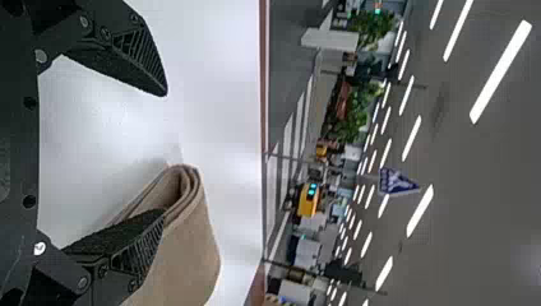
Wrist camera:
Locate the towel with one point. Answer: (x=185, y=258)
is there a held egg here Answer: no
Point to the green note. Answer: I don't see any green note in this image.
